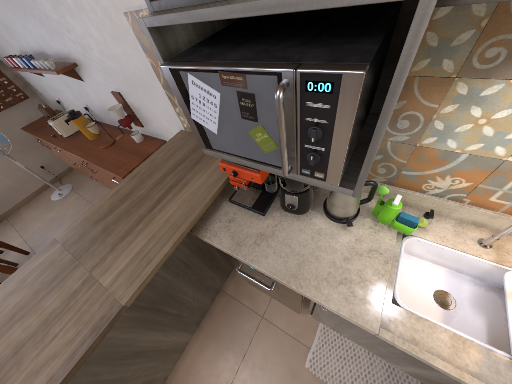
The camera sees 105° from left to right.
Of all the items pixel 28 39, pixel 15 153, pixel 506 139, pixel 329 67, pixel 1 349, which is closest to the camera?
pixel 329 67

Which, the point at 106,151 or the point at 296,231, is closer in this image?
the point at 296,231

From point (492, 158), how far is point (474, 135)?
11.1 centimetres

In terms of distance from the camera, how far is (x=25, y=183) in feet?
9.76

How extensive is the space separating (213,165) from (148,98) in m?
0.79

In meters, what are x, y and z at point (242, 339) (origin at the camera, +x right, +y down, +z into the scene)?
(-0.104, 1.138, 1.501)

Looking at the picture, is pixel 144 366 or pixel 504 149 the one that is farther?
pixel 144 366

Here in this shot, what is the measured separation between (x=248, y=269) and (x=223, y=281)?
78.2 cm

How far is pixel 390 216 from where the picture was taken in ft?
2.74

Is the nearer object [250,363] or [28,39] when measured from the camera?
[250,363]

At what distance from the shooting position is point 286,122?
43.5 cm

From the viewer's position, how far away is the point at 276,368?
1365mm

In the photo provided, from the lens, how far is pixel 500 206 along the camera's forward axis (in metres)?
0.74

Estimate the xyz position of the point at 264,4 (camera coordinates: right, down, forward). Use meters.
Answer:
(0.014, -0.307, 0.318)

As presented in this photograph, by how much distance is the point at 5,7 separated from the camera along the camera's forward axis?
148.8 centimetres

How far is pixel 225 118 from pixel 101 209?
40.35 inches

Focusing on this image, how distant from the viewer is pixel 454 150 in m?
0.68

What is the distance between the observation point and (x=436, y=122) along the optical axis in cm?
64.8

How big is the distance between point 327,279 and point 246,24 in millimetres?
960

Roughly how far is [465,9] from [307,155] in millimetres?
503

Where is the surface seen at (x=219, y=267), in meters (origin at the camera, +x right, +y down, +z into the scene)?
(-0.300, 0.622, 1.602)

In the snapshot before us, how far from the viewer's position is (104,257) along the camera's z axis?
900 millimetres

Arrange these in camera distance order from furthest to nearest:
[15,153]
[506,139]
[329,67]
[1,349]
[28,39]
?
[15,153] → [28,39] → [1,349] → [506,139] → [329,67]
